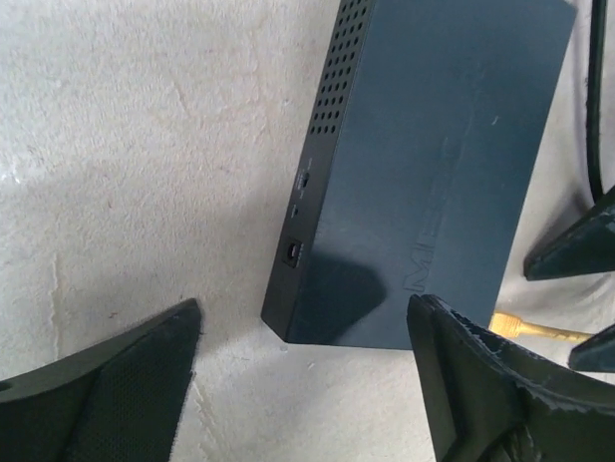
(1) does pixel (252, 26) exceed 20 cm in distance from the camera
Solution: no
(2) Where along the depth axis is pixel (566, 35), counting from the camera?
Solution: 17.8 cm
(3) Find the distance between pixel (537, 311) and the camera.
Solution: 24.4 cm
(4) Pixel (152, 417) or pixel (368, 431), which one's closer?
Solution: pixel (152, 417)
